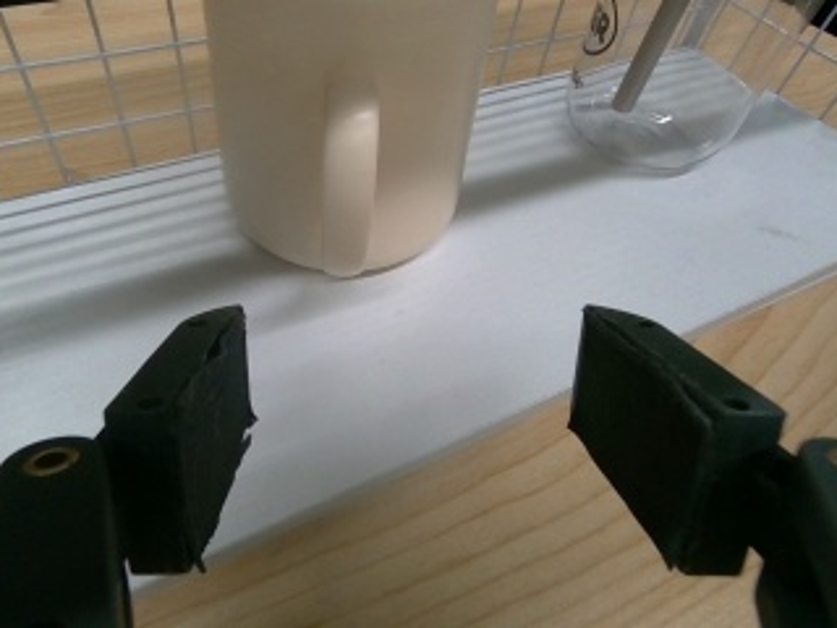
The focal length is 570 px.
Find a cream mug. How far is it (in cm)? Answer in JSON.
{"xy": [349, 74], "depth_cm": 12.2}
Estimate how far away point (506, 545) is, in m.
0.158
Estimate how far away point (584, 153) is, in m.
0.247
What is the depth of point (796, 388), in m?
0.197
